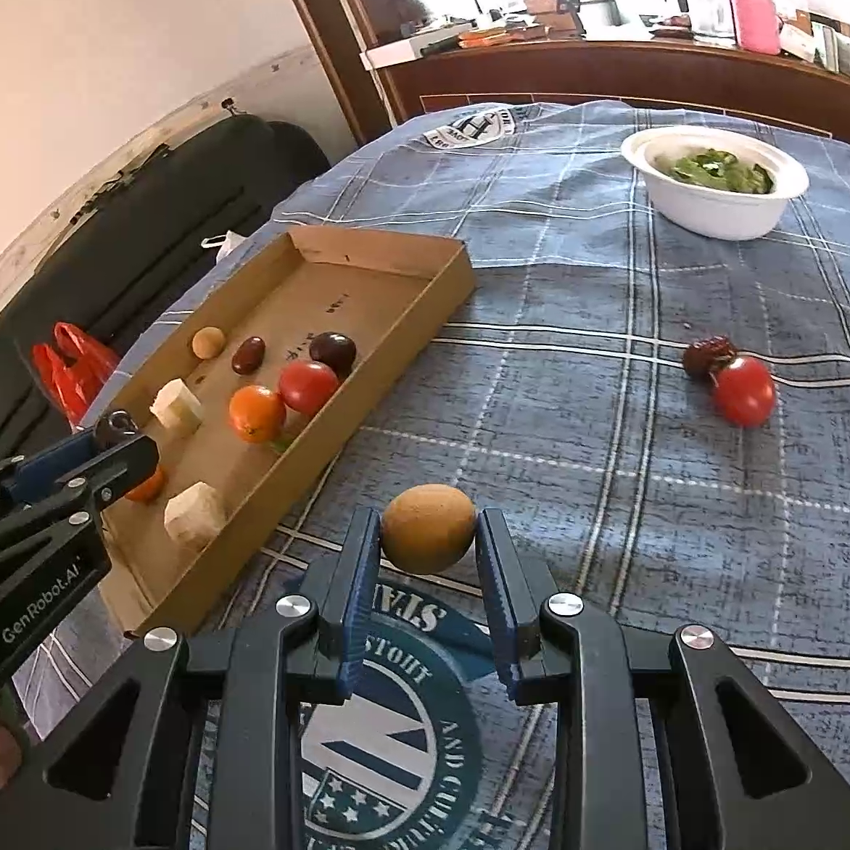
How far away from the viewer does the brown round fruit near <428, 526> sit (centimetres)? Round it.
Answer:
~11 cm
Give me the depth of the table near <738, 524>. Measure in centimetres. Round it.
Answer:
~15 cm
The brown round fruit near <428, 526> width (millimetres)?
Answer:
~25 mm
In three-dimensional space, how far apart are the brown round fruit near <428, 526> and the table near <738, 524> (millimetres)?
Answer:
~138 mm
